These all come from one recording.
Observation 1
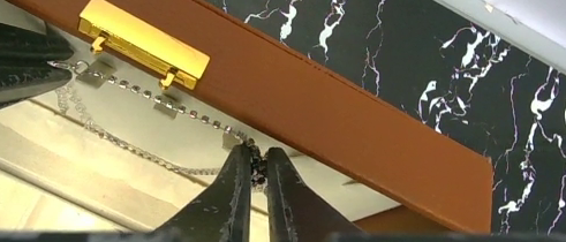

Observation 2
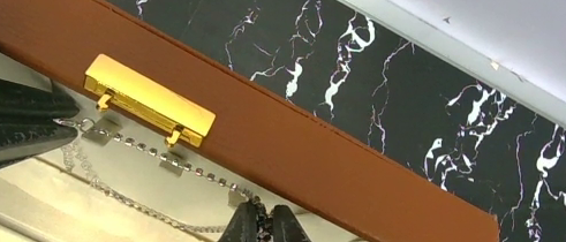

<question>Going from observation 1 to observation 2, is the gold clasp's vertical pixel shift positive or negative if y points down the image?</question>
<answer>Positive</answer>
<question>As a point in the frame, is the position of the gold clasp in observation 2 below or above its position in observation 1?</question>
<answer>Below</answer>
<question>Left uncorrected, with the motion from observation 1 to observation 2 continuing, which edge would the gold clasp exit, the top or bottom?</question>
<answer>Bottom</answer>
